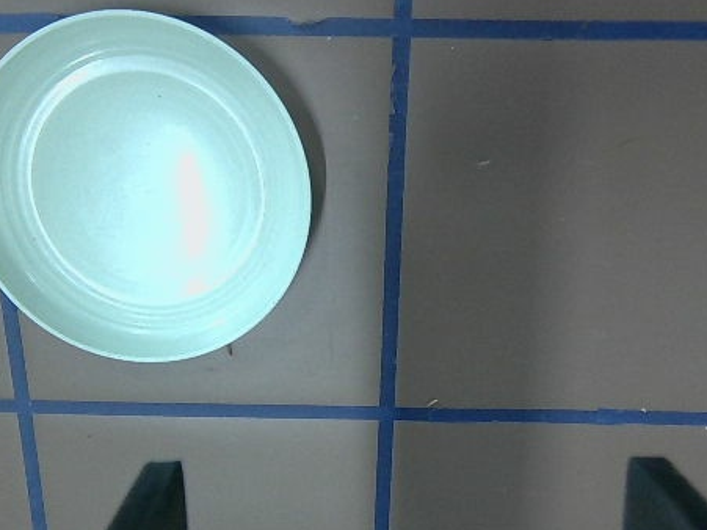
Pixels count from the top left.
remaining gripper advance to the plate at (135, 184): 10.9 inches
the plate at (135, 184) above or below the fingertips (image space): above
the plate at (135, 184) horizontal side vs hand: left
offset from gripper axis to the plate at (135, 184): 5.6 inches to the left; 1.8 inches up
